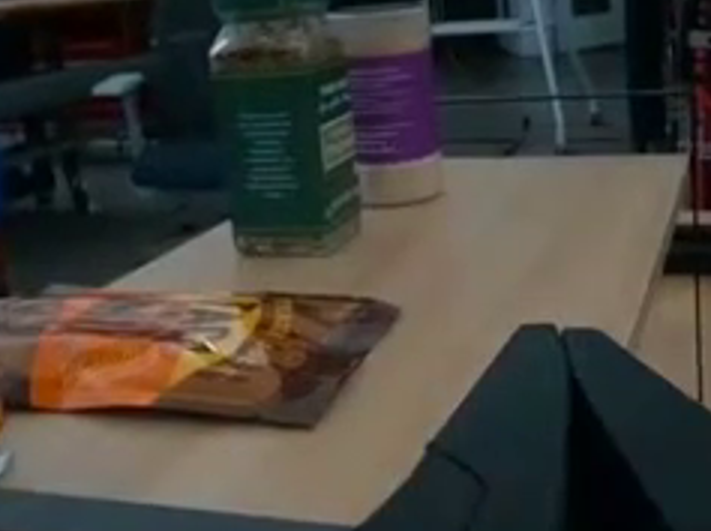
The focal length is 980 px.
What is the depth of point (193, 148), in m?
3.315
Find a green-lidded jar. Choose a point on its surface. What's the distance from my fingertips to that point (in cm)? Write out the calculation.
Where the fingertips would meet: at (568, 378), depth ≈ 11.0 cm
Green-lidded jar: at (280, 82), depth ≈ 34.8 cm
Ahead = object depth − fingertip depth = 34.8 − 11.0 = 23.8 cm
Right of the fingertips ≈ -8.1 cm
Down from the fingertips ≈ -6.4 cm
Distance = √(ahead² + right² + down²) = √(23.8² + (-8.1)² + (-6.4)²) = 25.9 cm
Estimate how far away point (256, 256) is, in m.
0.372
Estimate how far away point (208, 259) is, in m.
0.376
